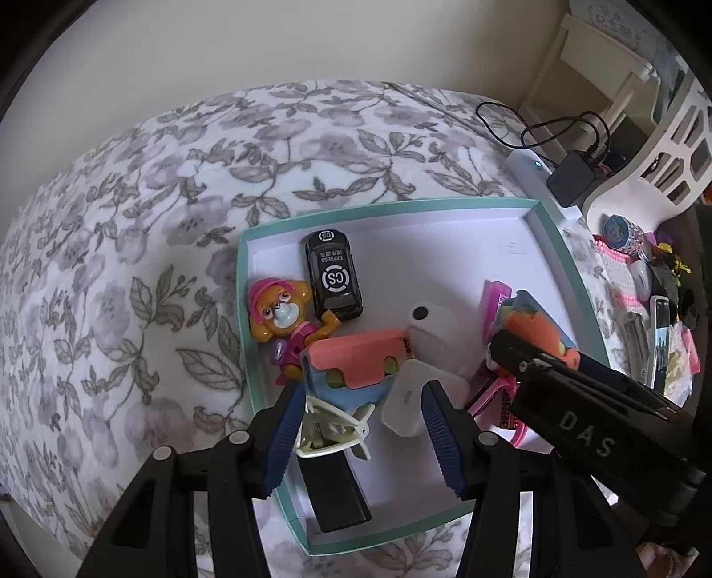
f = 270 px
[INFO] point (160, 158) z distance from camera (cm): 24.6
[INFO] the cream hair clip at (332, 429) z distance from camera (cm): 12.5
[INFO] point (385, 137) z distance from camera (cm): 27.2
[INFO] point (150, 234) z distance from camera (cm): 21.0
